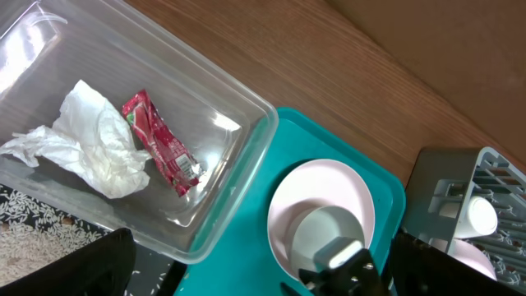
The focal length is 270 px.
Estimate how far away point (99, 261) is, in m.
0.075
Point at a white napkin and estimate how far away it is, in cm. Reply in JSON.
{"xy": [86, 143], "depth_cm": 28.5}
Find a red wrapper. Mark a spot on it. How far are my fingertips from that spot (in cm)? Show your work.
Where the fingertips would meet: pixel (261, 243), depth ≈ 9.5 cm
Red wrapper: pixel (177, 165), depth ≈ 32.1 cm
Ahead = object depth - fingertip depth = 32.1 - 9.5 = 22.6 cm
Right of the fingertips ≈ -10.3 cm
Down from the fingertips ≈ -1.4 cm
Straight-line distance = √(ahead² + right² + down²) = √(22.6² + (-10.3)² + (-1.4)²) = 24.9 cm
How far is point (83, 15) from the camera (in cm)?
32.0
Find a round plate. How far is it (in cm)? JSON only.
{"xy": [322, 184], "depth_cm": 42.0}
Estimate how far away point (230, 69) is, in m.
0.389
